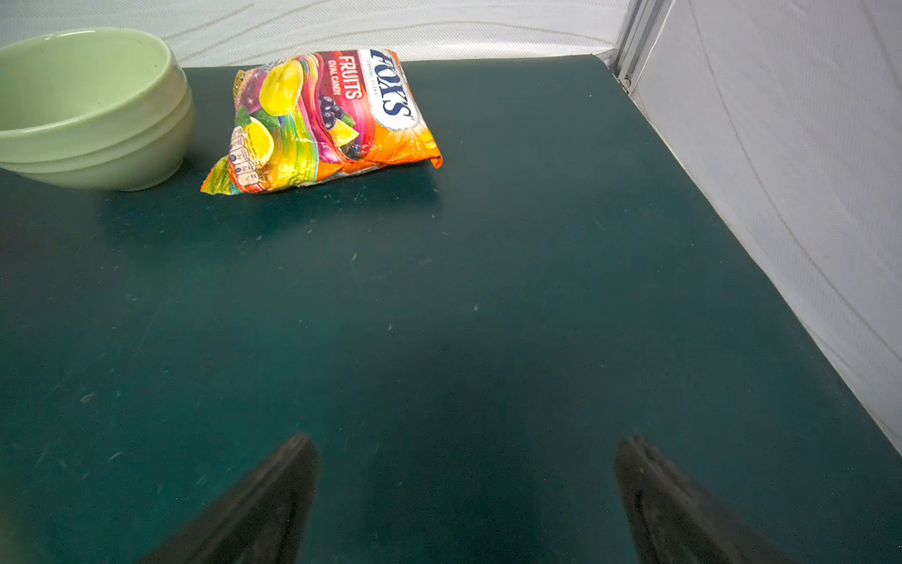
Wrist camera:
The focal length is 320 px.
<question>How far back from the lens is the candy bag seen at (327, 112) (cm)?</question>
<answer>22.4 centimeters or so.</answer>
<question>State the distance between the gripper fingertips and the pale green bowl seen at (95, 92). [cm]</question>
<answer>About 35.1 centimeters.</answer>
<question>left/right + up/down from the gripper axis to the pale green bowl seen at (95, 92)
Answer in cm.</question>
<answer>Move the gripper 27.3 centimeters to the left and 9.7 centimeters up.</answer>
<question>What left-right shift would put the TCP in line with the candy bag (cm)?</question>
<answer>Just about 10.0 centimeters to the left.</answer>
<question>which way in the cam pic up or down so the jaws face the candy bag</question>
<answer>That's a move up.</answer>
